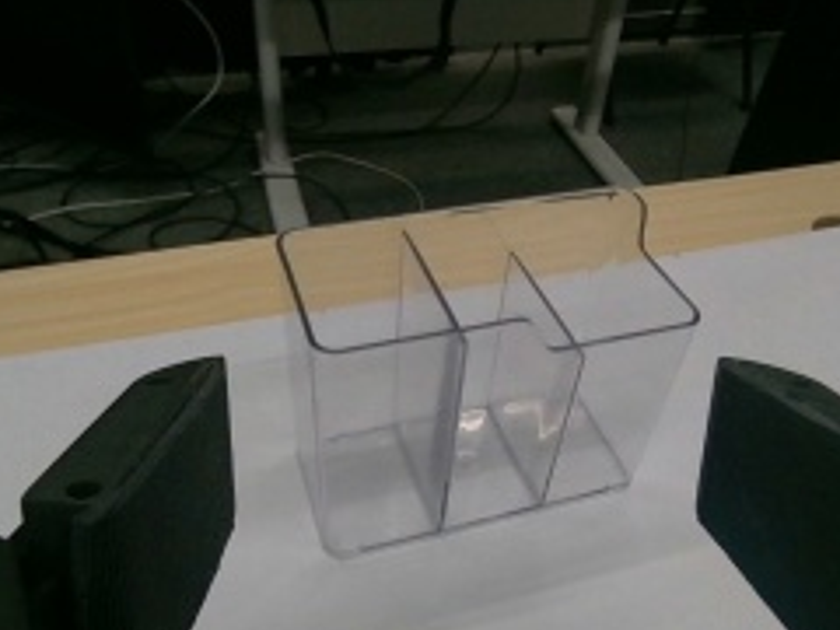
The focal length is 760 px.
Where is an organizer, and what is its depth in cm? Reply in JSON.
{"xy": [495, 323], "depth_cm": 21.1}
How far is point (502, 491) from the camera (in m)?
0.28
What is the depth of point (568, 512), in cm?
29.4
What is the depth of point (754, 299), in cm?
39.2
